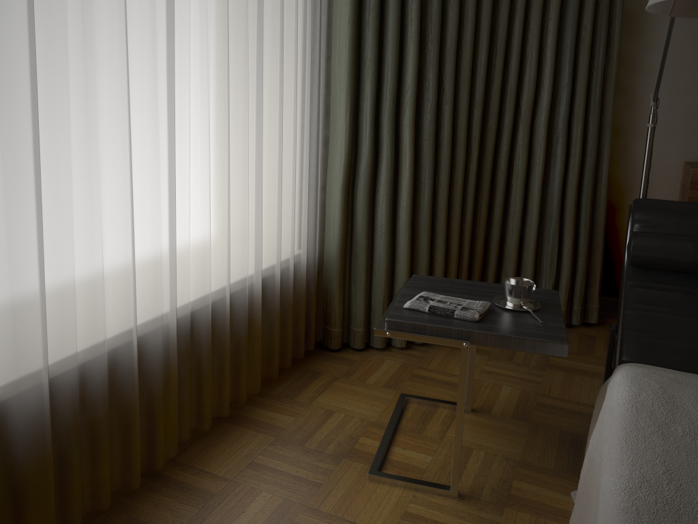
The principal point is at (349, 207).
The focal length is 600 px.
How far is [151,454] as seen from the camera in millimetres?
1800

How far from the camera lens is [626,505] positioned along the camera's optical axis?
117 centimetres

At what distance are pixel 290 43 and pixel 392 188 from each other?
0.80 meters

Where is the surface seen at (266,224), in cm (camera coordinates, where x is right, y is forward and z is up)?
(-32, 230, -6)

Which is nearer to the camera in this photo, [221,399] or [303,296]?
[221,399]

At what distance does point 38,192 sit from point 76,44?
36cm

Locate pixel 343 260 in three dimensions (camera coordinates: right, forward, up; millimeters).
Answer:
(-23, 2722, -237)

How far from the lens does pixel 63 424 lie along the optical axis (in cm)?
150

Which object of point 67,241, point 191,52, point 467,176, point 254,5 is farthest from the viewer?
point 467,176

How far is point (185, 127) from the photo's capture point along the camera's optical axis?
179cm

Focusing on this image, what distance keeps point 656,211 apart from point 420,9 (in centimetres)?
129

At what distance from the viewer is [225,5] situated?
6.14 feet

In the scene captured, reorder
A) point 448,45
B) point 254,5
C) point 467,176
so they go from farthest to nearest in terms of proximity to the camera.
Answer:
point 467,176, point 448,45, point 254,5

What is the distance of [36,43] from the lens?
134 centimetres

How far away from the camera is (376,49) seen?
2.55 m

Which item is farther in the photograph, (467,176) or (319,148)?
(467,176)

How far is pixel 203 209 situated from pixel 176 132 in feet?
0.86

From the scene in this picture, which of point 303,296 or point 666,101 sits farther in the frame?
point 666,101

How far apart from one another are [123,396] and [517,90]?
7.33 feet

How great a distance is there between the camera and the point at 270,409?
7.41ft

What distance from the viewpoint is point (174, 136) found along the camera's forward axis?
1729mm

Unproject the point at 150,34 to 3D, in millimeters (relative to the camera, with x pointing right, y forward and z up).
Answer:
(-525, 1591, 458)

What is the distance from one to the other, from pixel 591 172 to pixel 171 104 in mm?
2218
